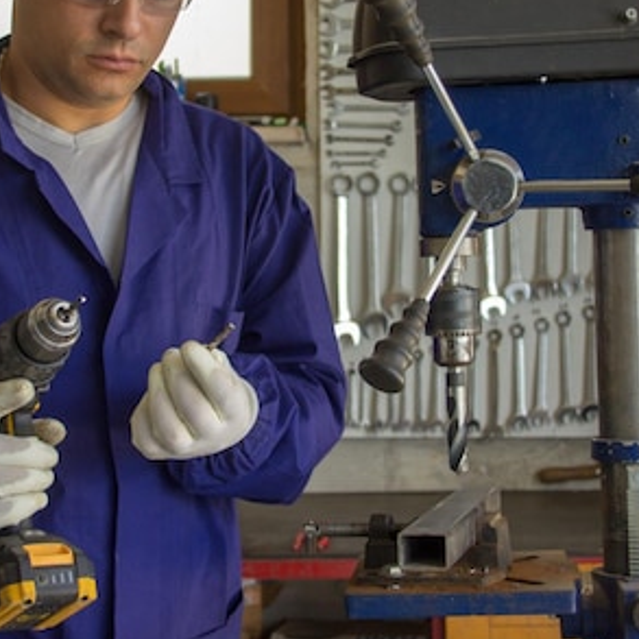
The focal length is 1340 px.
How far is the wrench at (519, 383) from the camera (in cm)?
326.2
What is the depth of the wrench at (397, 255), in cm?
328.7
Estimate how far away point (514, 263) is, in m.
3.26
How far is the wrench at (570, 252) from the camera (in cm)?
325.8
